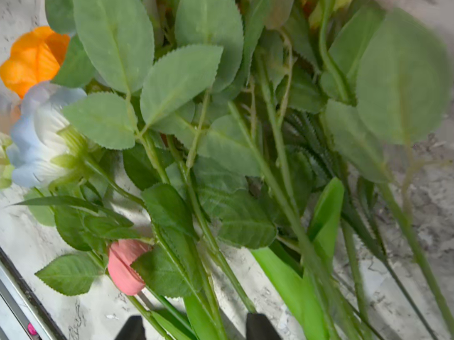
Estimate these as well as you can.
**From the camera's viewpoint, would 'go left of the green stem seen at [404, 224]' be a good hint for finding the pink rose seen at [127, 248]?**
yes

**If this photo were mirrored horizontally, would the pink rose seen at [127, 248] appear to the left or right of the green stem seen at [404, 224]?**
right

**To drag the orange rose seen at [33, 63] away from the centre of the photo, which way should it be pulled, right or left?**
left

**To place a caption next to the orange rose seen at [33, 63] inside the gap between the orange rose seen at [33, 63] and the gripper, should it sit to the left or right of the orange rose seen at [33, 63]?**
right

